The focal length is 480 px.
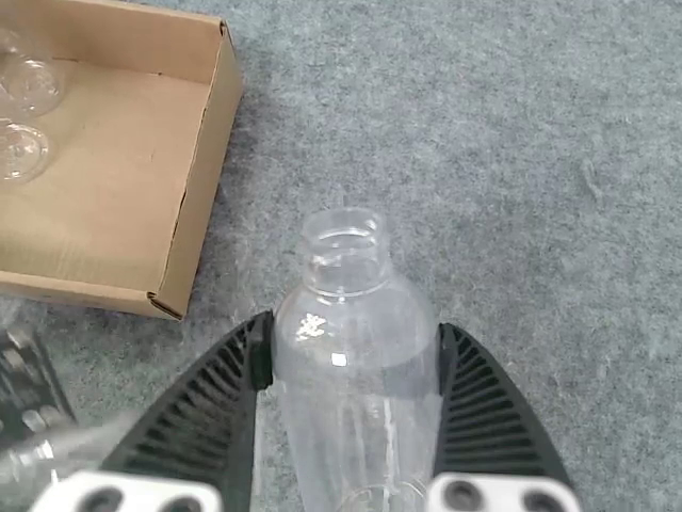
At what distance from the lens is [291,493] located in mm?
239

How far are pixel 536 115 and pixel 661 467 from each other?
0.219 m

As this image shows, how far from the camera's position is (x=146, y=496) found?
0.238 feet

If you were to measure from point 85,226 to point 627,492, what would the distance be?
1.070ft

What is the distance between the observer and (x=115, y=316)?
26.3cm

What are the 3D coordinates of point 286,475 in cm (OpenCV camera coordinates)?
(-3.3, 10.9, 24.2)

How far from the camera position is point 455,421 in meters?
0.098

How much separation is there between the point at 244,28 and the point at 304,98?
0.071 m

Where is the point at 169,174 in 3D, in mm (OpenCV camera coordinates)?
(-109, -49, 289)

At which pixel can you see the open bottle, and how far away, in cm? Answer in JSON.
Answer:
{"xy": [345, 321], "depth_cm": 13.1}

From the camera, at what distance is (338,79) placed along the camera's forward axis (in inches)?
12.63

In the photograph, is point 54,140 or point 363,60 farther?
point 363,60

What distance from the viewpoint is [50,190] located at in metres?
0.282

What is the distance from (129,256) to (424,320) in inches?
7.88

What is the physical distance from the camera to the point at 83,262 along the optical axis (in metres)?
0.270

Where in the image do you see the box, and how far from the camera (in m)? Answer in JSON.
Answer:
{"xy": [117, 161], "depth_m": 0.290}

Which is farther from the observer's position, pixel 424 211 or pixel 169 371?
pixel 424 211

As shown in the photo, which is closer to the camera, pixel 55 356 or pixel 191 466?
pixel 191 466

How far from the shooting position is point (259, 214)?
286 mm
